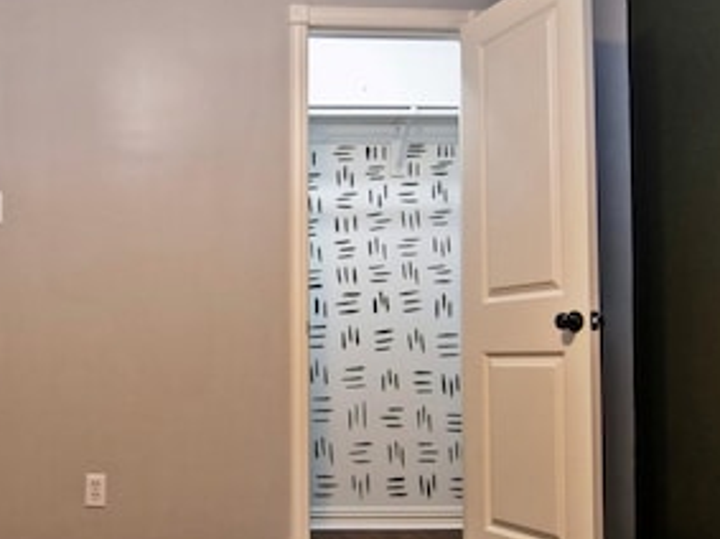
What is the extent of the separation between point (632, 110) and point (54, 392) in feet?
7.31

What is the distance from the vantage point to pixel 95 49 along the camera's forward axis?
2508 mm

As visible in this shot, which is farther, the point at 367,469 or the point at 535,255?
the point at 367,469

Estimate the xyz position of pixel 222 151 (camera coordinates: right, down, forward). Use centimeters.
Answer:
(-49, -41, 258)

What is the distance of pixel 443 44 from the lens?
385 cm

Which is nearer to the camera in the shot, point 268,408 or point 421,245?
point 268,408

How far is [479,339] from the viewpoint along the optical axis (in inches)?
105

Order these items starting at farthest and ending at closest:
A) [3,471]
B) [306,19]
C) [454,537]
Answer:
[454,537]
[306,19]
[3,471]

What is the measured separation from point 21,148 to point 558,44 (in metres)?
1.73

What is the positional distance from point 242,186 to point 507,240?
892 millimetres

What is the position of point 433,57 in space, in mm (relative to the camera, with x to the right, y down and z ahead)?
(313, -1011, 3825)

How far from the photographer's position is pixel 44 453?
90.5 inches

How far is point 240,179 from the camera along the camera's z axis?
8.48 ft

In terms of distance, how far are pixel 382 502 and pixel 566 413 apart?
1492 mm

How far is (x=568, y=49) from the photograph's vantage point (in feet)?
7.98

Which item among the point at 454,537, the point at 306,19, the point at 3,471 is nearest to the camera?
the point at 3,471

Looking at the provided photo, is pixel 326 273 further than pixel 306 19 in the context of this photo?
Yes

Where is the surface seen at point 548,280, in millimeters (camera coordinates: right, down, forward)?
(542, 44, 2426)

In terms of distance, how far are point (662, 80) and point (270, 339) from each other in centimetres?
154

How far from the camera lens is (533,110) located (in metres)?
2.54

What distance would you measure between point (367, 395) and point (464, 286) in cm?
109

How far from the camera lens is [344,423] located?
360 centimetres

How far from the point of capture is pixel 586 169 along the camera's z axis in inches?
93.3
